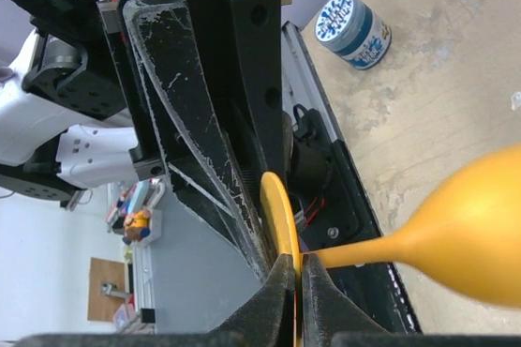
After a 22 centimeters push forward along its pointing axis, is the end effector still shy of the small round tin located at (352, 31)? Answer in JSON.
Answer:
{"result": true}
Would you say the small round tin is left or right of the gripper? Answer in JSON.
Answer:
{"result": "right"}
